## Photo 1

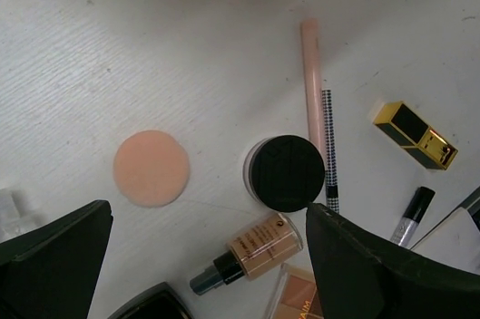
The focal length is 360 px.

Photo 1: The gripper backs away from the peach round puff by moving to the right.
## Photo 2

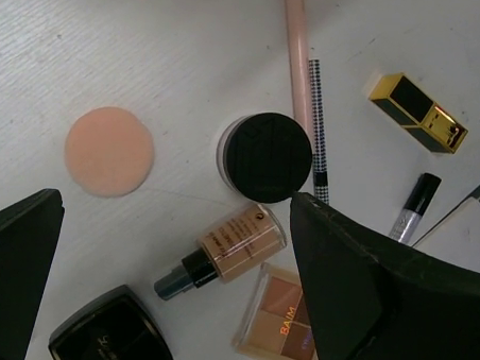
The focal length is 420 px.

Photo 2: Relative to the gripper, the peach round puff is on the left.
